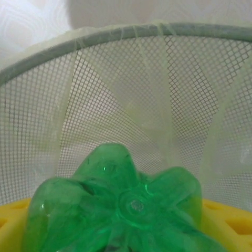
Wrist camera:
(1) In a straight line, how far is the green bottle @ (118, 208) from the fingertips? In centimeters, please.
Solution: Around 2.7 cm, I'd say.
